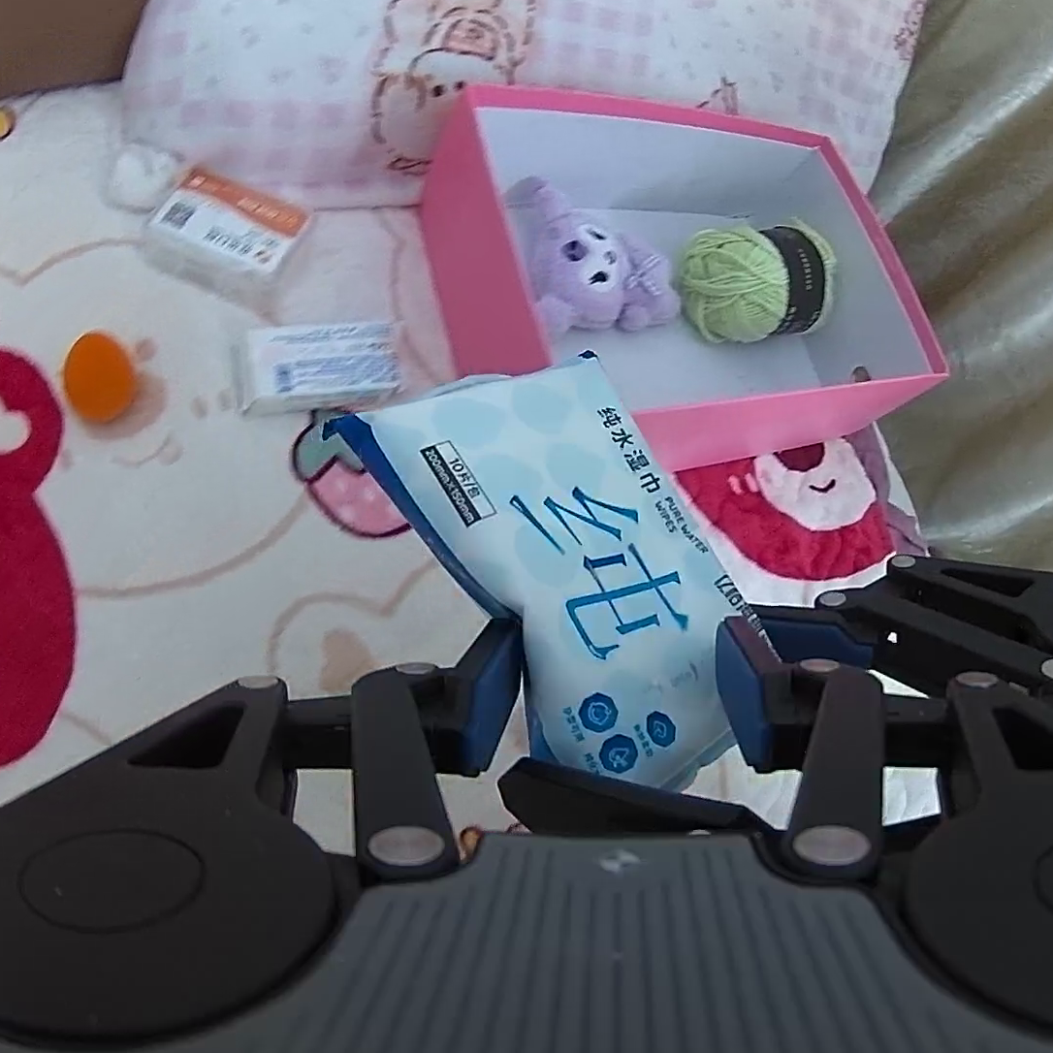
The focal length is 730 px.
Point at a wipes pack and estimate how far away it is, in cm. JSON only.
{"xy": [535, 488], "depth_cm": 15.6}
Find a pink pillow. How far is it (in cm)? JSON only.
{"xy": [319, 15], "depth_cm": 31.6}
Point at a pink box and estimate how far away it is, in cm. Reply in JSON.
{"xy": [658, 173], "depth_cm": 47.4}
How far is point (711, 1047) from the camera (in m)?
0.04
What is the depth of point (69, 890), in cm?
4.4
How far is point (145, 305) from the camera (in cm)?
32.2
